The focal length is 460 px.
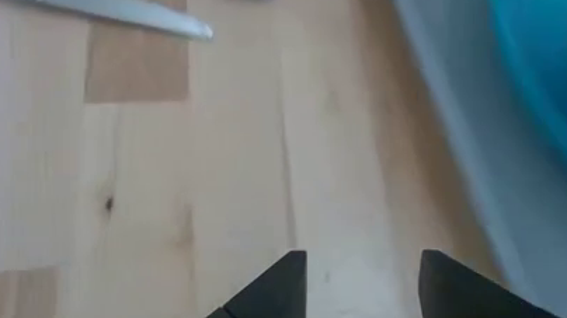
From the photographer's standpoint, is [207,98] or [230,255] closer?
[230,255]

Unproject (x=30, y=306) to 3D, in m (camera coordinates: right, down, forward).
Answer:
(-0.095, 0.055, 0.174)

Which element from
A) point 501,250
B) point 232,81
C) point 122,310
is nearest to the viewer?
point 122,310

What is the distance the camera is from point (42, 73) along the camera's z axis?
21.5cm

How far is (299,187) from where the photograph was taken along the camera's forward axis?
0.206 m

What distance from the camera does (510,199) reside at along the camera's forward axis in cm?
21.3

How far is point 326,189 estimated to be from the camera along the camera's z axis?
0.207m

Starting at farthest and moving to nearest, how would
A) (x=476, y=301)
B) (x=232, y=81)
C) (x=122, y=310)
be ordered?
(x=232, y=81)
(x=122, y=310)
(x=476, y=301)

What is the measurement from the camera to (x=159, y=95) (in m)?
0.217

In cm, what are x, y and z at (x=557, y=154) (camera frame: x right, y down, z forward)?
(14.3, -0.2, 22.7)

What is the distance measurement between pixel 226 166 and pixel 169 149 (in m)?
0.026

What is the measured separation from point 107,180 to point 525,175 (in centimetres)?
19.7

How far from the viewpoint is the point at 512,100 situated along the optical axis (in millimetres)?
239

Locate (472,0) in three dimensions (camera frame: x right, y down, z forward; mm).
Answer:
(111, -93, 265)

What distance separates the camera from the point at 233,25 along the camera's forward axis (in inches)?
9.40

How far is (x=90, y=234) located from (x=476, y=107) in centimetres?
19.3

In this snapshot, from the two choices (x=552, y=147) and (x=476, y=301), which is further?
(x=552, y=147)

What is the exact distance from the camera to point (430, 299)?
0.093m

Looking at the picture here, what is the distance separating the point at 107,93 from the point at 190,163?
51mm

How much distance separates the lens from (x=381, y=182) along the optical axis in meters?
0.211

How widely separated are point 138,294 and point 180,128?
7.5 cm

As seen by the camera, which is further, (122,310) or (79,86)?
(79,86)

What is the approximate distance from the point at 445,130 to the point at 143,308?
16.2 cm
